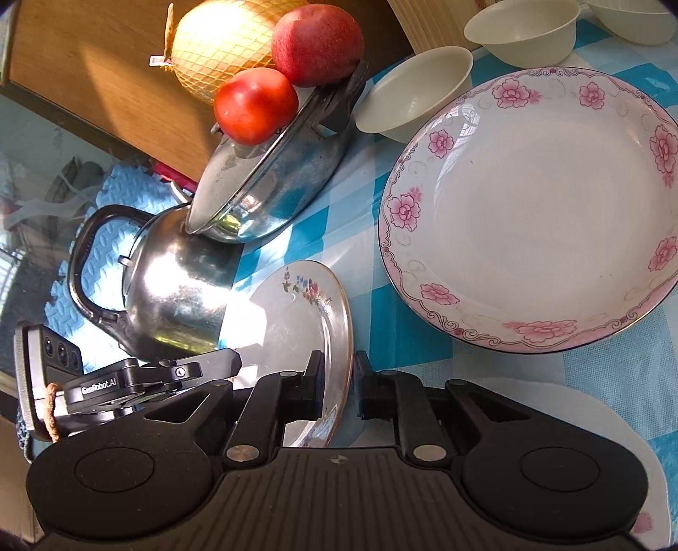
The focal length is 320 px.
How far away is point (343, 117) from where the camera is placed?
244 millimetres

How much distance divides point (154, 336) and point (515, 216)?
17.60 inches

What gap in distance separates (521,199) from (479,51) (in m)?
0.23

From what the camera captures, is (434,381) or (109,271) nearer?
(434,381)

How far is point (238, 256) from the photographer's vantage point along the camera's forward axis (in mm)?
432

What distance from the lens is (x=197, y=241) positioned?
39.9 cm

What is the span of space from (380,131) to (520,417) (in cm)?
21.4

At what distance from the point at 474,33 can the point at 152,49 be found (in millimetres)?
458

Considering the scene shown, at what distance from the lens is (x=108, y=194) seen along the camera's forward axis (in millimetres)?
568

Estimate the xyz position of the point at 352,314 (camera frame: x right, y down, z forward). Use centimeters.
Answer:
(1.0, 2.0, 22.1)

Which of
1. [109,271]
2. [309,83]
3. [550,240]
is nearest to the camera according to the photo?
[550,240]

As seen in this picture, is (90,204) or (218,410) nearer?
(218,410)

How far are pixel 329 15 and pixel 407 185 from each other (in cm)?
17.1

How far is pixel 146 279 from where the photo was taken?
1.231 feet

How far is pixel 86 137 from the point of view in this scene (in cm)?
64.5

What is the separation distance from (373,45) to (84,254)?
50.6 cm

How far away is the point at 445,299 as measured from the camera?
0.15 meters

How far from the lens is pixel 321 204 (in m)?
0.32

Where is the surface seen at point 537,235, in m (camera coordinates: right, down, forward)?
(0.103, -0.026, 0.139)

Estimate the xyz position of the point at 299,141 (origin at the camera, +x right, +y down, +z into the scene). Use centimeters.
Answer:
(-3.4, -12.8, 25.9)

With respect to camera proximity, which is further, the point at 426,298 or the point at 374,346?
the point at 374,346

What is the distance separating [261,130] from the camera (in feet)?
0.75

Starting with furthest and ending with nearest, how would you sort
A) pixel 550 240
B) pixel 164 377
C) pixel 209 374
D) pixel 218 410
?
pixel 209 374 > pixel 164 377 > pixel 550 240 > pixel 218 410
